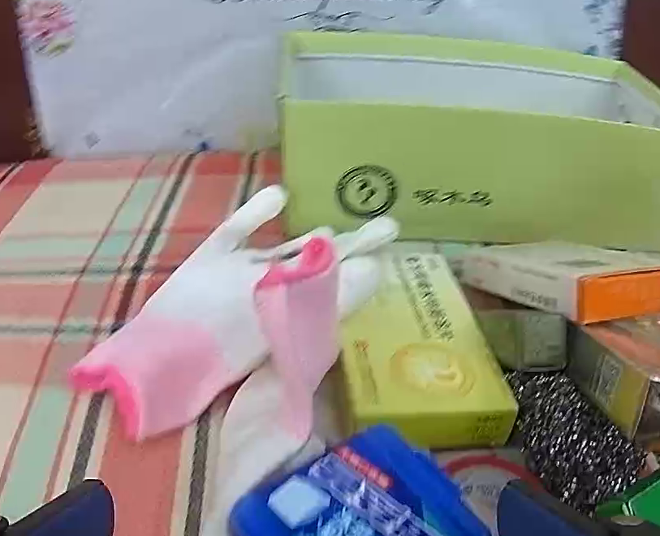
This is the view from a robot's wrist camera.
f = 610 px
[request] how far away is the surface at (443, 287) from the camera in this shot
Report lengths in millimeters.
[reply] approx. 297 mm
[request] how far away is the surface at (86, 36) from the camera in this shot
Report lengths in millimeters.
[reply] approx. 427 mm
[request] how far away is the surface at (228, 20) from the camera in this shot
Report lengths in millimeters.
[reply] approx. 434 mm
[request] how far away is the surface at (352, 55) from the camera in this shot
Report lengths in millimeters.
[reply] approx. 450 mm
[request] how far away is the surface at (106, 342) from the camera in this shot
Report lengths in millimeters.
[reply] approx. 262 mm
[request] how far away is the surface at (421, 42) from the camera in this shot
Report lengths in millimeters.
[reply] approx. 445 mm
